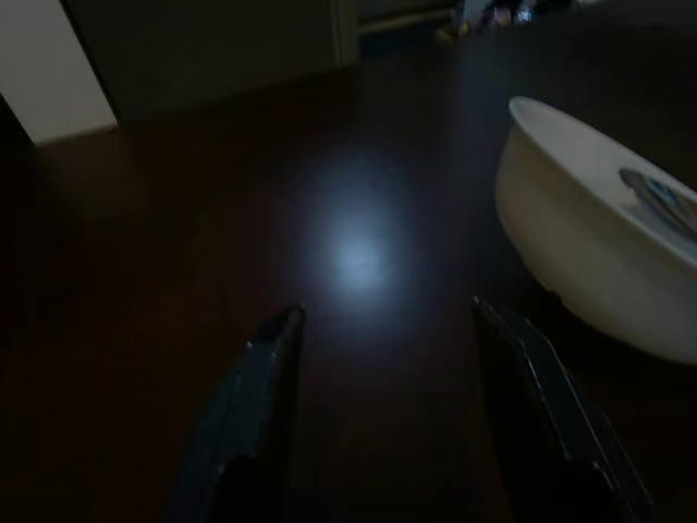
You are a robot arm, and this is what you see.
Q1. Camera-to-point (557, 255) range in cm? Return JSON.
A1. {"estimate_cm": 15.0}

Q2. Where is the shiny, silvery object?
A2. It is in the white bowl on the right.

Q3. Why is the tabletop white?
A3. The tabletop isn't white; it is a very dark brown or black.

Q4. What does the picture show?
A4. A dim view of a dark, shiny tabletop between two dark gripper fingers, with a white bowl at the right holding a shiny, silvery object.

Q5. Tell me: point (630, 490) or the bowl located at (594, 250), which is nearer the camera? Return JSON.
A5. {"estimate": "point (630, 490)"}

